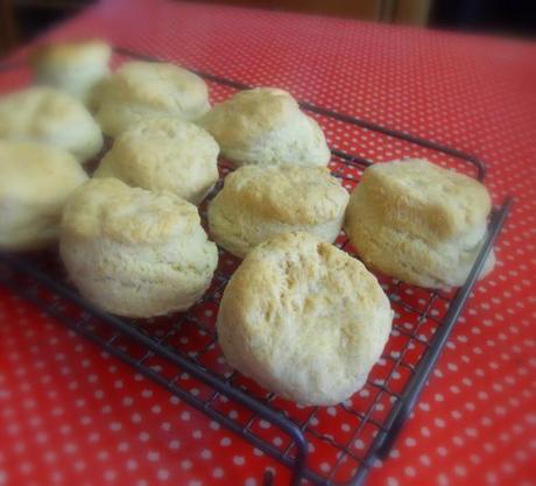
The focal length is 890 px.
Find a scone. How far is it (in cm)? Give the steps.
Pixel: (303, 319)
Edge pixels: (238, 270), (368, 368)
Size in pixels = √((368 - 238)² + (368 - 270)²) = 163 px
Physical size ≈ 6.0 cm
Distance = focal length × physical size / size in pixels = 890 × 6.0 / 163 = 32.8 cm
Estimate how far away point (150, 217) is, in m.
0.354
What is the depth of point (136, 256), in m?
0.351
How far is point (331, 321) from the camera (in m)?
0.328
